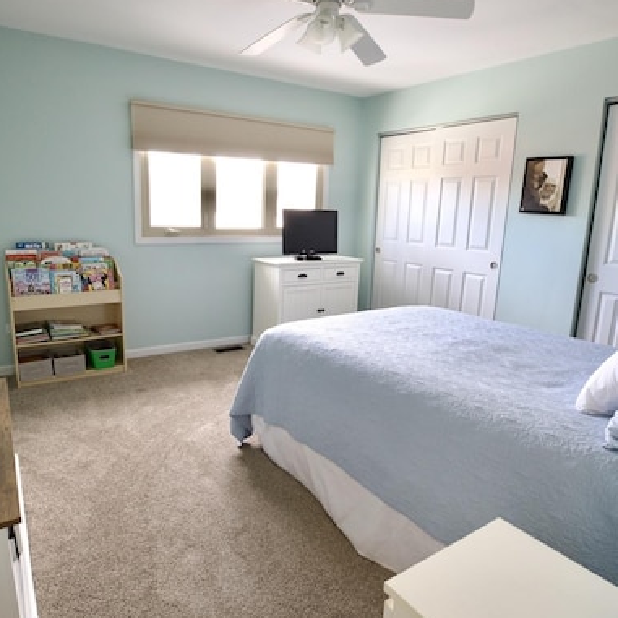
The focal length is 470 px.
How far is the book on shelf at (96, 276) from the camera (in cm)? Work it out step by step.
Endpoints: (78, 273), (113, 273)
Actual span ≈ 25.4 cm
Apparent span = 113 − 78 = 35 px
Distance from the camera = focal length × actual span ÷ apparent span = 470 × 25.4 ÷ 35 = 341.1 cm
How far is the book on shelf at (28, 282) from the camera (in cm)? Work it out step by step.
Endpoints: (11, 281), (50, 281)
Actual span ≈ 27.1 cm
Apparent span = 50 − 11 = 39 px
Distance from the camera = focal length × actual span ÷ apparent span = 470 × 27.1 ÷ 39 = 326.6 cm
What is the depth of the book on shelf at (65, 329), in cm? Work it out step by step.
Endpoints: (47, 330), (88, 330)
Actual span ≈ 29.5 cm
Apparent span = 88 − 47 = 41 px
Distance from the camera = focal length × actual span ÷ apparent span = 470 × 29.5 ÷ 41 = 338.2 cm
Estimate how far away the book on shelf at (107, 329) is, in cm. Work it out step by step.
Endpoints: (89, 330), (121, 328)
Actual span ≈ 24.7 cm
Apparent span = √((121 − 89)² + (330 − 328)²) = 32 px
Distance from the camera = focal length × actual span ÷ apparent span = 470 × 24.7 ÷ 32 = 362.8 cm
